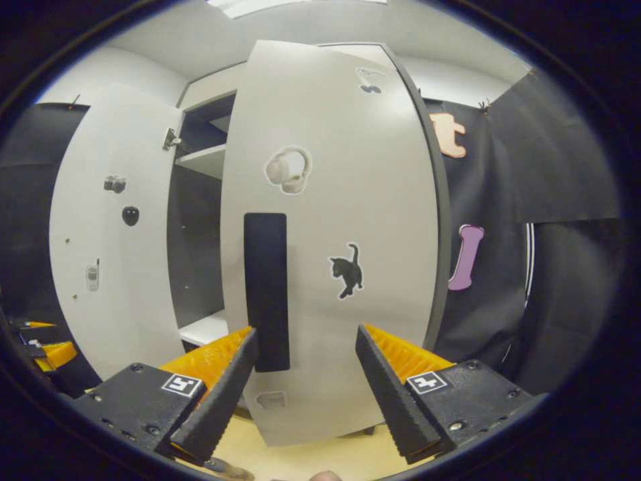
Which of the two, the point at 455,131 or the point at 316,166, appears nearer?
the point at 316,166

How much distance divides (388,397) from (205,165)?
0.587m

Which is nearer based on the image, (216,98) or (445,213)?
(445,213)

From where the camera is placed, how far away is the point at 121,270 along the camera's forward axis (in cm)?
27.8

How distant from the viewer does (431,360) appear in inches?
3.46

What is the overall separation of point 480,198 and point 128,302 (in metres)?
1.243

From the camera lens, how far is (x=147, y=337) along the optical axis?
313 mm

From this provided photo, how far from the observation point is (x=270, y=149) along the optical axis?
0.837 feet

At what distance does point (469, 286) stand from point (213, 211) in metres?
1.048

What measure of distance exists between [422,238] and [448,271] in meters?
0.066

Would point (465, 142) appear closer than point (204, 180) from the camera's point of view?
No

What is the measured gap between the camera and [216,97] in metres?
0.371

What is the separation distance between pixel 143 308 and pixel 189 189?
0.369 metres

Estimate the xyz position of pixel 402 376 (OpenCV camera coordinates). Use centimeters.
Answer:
(4.3, 7.5, 8.0)

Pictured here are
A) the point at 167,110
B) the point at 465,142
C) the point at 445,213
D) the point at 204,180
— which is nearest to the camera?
the point at 445,213

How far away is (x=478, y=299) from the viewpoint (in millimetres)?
739

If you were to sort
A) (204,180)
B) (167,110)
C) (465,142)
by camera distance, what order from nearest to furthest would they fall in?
(167,110), (204,180), (465,142)

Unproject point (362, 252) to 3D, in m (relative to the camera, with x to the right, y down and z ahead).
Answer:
(0.052, 0.017, 0.260)

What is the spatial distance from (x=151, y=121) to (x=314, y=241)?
493 mm

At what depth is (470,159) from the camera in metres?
0.747

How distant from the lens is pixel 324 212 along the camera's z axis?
0.259 m

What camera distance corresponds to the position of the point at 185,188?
1.548ft

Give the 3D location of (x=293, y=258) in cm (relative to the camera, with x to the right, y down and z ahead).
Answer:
(-3.3, 2.5, 25.9)
